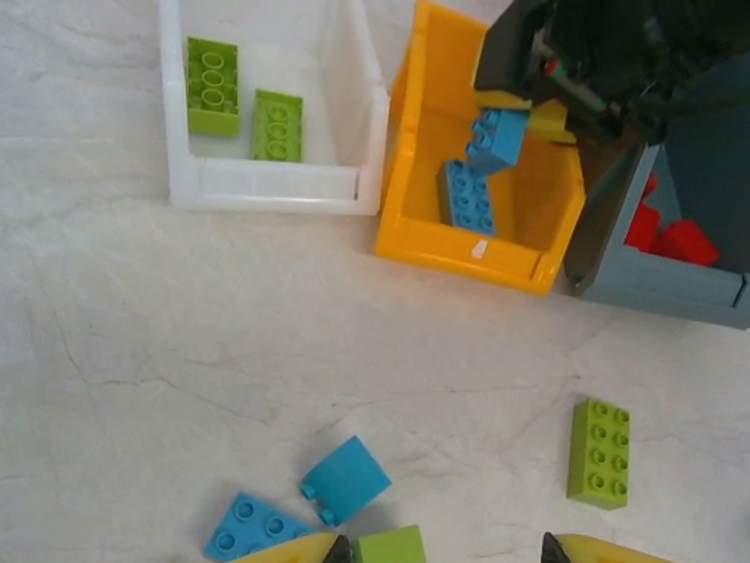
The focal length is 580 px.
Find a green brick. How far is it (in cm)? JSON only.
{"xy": [600, 453], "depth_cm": 35.8}
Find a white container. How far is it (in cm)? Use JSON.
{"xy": [267, 183], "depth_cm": 33.6}
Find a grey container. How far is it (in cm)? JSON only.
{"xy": [716, 294], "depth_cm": 41.2}
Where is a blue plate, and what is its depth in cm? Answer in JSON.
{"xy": [249, 525], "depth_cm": 27.3}
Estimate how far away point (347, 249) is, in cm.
37.9
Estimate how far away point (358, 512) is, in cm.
31.2
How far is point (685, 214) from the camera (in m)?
0.508
